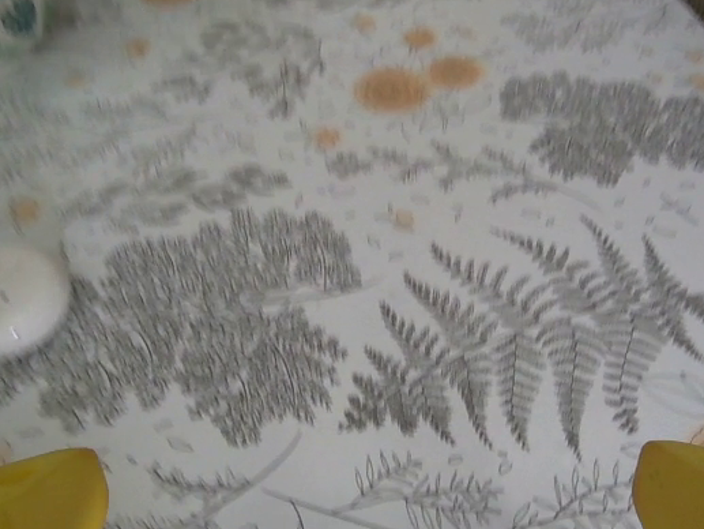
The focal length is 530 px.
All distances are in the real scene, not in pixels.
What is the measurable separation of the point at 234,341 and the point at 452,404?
3.38 inches

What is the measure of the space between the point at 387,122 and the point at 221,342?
0.482ft

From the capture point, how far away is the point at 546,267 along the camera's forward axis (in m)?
0.23

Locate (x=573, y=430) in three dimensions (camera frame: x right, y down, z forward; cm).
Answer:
(7.9, 5.9, 18.5)

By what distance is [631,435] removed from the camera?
7.22 inches

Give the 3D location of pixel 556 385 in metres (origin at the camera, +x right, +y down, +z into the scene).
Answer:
(0.076, 0.045, 0.195)

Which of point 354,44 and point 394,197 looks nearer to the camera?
point 394,197

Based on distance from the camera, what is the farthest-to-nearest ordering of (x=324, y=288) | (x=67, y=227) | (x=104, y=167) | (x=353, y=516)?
1. (x=104, y=167)
2. (x=67, y=227)
3. (x=324, y=288)
4. (x=353, y=516)

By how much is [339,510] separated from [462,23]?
296 mm

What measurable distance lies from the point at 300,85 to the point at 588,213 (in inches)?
6.64

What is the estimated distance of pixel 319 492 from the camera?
174mm

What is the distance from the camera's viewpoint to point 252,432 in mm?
186

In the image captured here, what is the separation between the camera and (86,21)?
341 mm

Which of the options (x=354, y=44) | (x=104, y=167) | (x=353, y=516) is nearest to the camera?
(x=353, y=516)

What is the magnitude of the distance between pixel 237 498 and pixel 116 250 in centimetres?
12.2

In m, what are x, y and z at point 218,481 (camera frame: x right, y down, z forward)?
(-0.044, 0.072, 0.177)

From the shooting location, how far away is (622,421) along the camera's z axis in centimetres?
18.6

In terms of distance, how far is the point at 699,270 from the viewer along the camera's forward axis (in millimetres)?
225

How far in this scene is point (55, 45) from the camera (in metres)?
0.33

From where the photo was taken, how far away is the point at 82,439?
0.608 ft

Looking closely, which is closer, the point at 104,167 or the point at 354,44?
the point at 104,167

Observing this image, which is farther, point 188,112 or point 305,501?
point 188,112

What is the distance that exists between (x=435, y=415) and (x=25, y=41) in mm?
294
